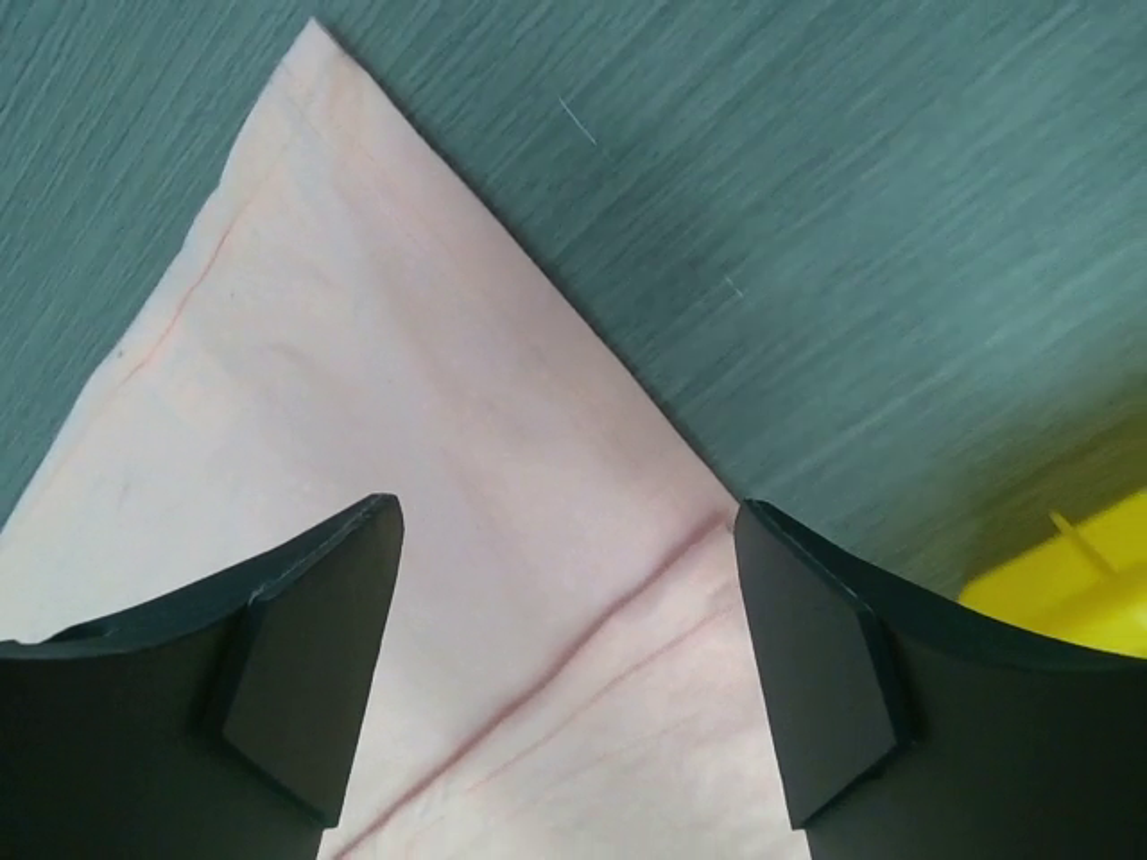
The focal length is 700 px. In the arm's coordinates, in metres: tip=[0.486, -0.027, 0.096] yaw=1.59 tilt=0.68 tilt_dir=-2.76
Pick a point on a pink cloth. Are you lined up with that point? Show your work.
Pink cloth: at (348, 335)
Where the gripper would land if it went straight down: (636, 428)
Offset right in the image ≈ -0.101 m
Offset up in the image ≈ 0.026 m
Image right, in the arm's axes = (cos(yaw), sin(yaw)) = (cos(1.59), sin(1.59)) = (-0.019, 1.000)
Image up, in the arm's axes = (-sin(yaw), cos(yaw)) = (-1.000, -0.019)
Move = offset right × image right + offset up × image up = -0.101 × (-0.019, 1.000) + 0.026 × (-1.000, -0.019) = (-0.024, -0.101) m
Goal = tip + move = (0.486, -0.027) + (-0.024, -0.101) = (0.462, -0.128) m
Length of the move = √((-0.024)² + (-0.101)²) = 0.104 m
Lined up (within 0.02 m)? 0.104 ≥ 0.02, so no
